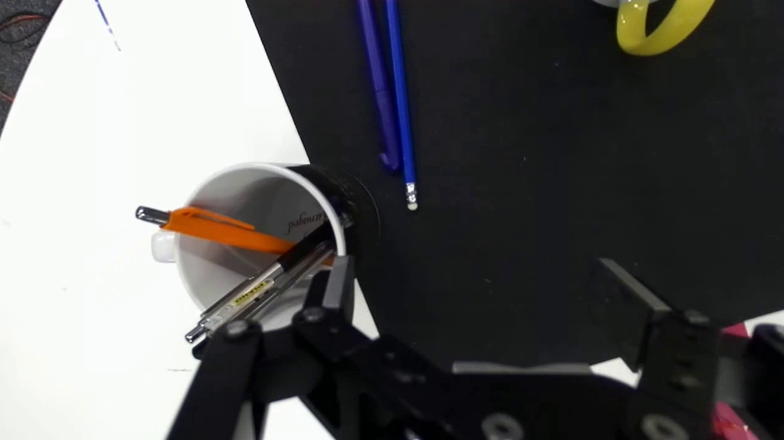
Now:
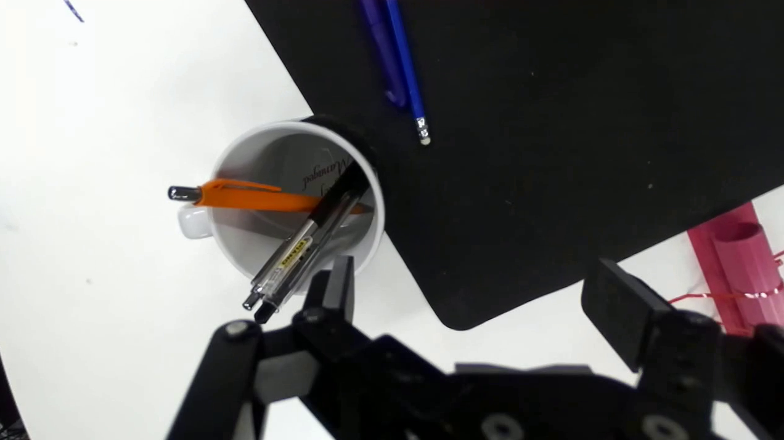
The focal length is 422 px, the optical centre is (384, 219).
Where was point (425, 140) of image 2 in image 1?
[412, 205]
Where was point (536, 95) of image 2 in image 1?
[526, 180]
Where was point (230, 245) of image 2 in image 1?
[191, 274]
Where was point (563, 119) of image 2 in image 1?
[551, 206]
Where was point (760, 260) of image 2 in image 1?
hidden
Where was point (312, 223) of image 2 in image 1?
[278, 266]
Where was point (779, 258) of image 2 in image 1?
hidden
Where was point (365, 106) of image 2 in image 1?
[360, 164]
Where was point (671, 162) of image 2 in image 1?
[658, 268]
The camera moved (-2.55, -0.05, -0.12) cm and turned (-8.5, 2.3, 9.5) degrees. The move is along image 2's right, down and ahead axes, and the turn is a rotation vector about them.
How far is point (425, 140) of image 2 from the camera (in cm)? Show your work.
Same point in image 1: (412, 205)
Lens distortion: small
With the camera's turn undone = (412, 205) rotated by (8.5, -2.3, -9.5) degrees = (387, 139)
Disparity in x = 387 - 425 = -38 px
Pixels from centre = 387 - 384 = 3 px
Depth = (focal length * move right - pixels from centre * move ahead) / disparity = (422 * (-2.55) - 3 * (-0.12)) / (-38) = (-1076.1 - (-0.36)) / (-38) = -1075.74 / (-38) = 28.3 cm
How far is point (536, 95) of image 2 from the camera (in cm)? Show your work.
Same point in image 1: (526, 180)
Lens distortion: small
With the camera's turn undone = (526, 180) rotated by (8.5, -2.3, -9.5) degrees = (498, 94)
Disparity in x = 498 - 536 = -38 px
Pixels from centre = 498 - 384 = 114 px
Depth = (focal length * move right - pixels from centre * move ahead) / disparity = (422 * (-2.55) - 114 * (-0.12)) / (-38) = (-1076.1 - (-13.68)) / (-38) = -1062.42 / (-38) = 28.0 cm
